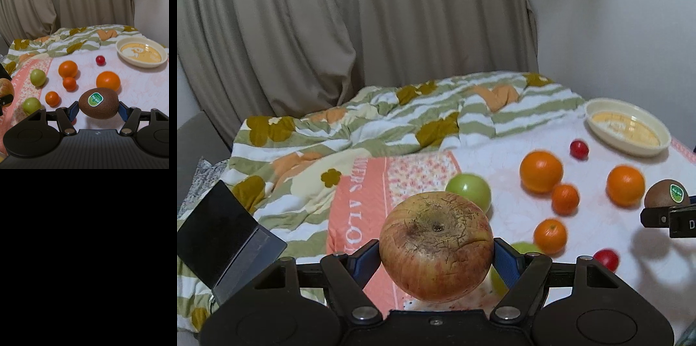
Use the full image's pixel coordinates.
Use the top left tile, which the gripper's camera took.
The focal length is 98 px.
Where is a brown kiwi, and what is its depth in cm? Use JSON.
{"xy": [99, 104], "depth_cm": 11.6}
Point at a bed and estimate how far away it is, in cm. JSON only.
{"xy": [154, 93], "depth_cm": 21.9}
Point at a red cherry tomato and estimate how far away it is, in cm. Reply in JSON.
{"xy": [100, 60], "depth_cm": 30.1}
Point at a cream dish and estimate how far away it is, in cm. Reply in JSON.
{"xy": [141, 63], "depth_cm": 25.5}
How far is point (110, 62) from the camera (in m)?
0.320
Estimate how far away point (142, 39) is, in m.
0.372
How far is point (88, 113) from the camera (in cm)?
12.1
